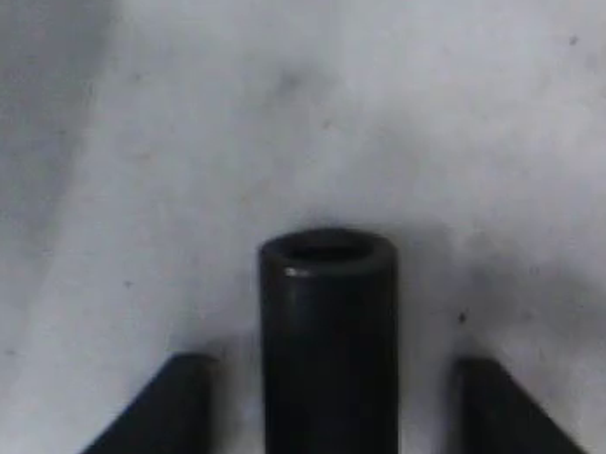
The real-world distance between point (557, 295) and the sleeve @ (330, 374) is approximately 3.4 cm.
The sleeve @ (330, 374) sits 10.9 cm from the camera.
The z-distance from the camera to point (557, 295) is 11.8 cm.
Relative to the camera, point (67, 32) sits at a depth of 11.2 cm.
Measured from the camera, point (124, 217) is 11.9 cm away.
